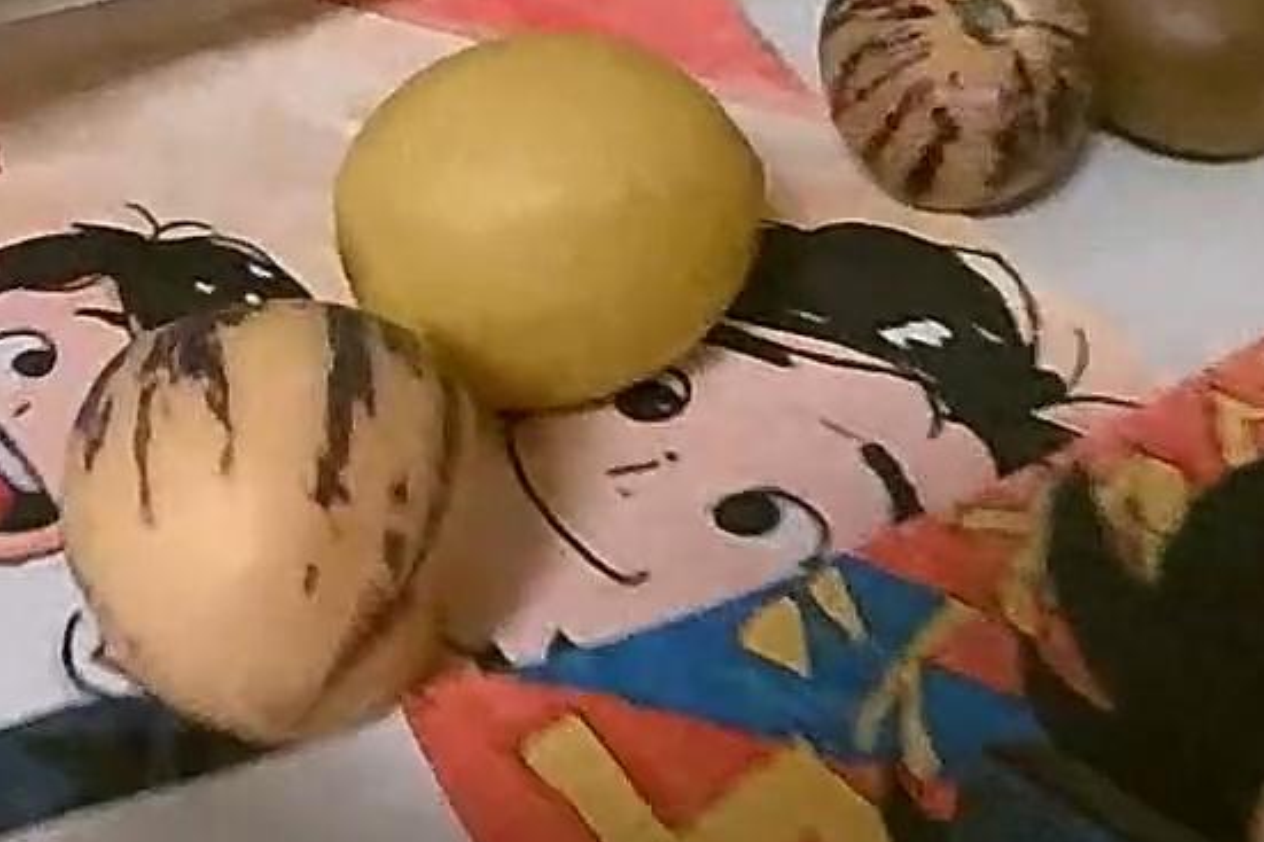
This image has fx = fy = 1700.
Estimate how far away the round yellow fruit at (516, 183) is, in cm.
25.0
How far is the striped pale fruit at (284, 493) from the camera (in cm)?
19.9
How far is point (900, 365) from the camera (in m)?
0.262
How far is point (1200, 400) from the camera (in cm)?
24.5
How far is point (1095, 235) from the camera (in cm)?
28.6
